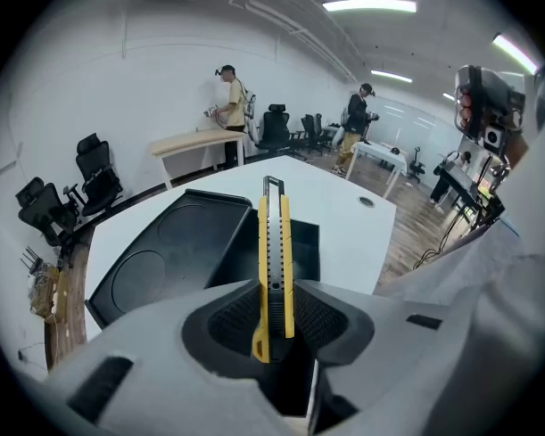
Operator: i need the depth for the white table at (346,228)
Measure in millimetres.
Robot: About 310mm.
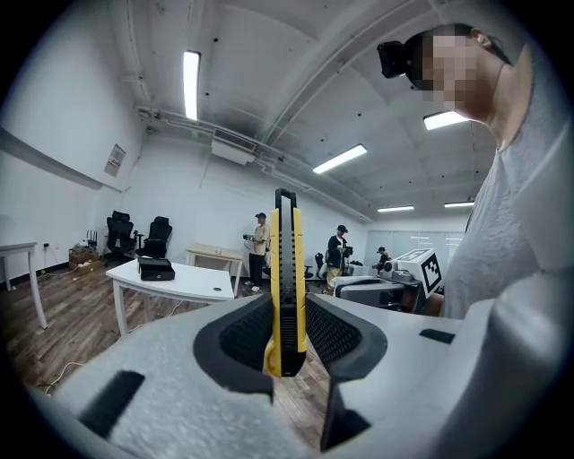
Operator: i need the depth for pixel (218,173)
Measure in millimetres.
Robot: About 2933mm.
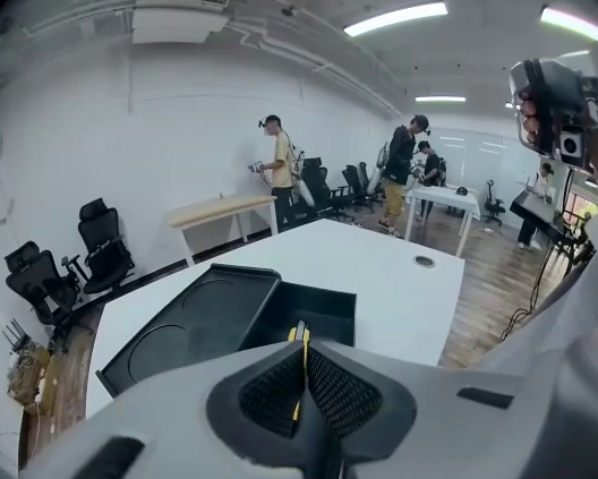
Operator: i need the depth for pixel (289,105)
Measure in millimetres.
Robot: About 2529mm.
